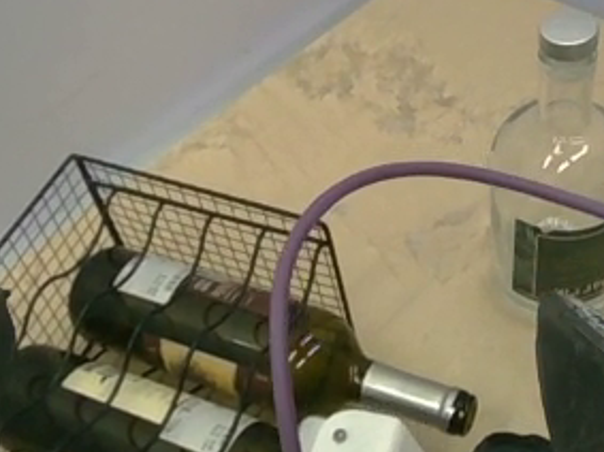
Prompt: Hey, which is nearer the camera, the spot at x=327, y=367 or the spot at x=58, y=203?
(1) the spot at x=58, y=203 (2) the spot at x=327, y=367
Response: (2) the spot at x=327, y=367

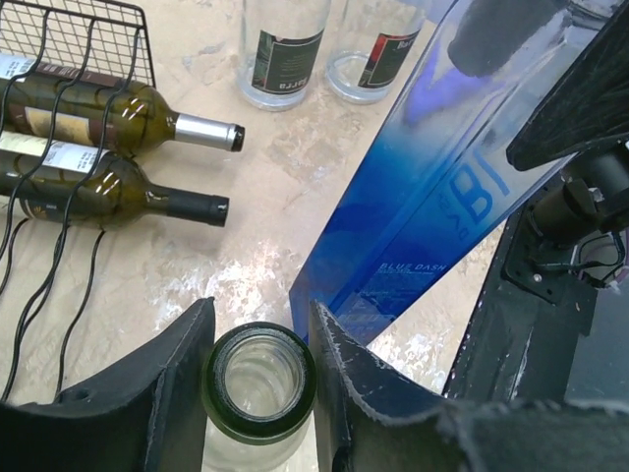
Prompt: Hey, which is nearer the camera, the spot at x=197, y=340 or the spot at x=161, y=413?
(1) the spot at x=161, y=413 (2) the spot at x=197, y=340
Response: (1) the spot at x=161, y=413

